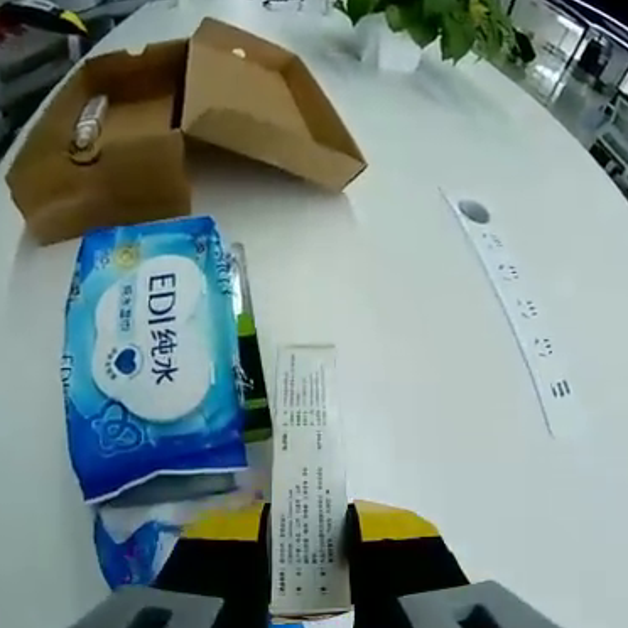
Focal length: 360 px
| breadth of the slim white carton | 0.026 meters |
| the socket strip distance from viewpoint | 0.296 meters |
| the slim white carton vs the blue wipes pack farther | the blue wipes pack |
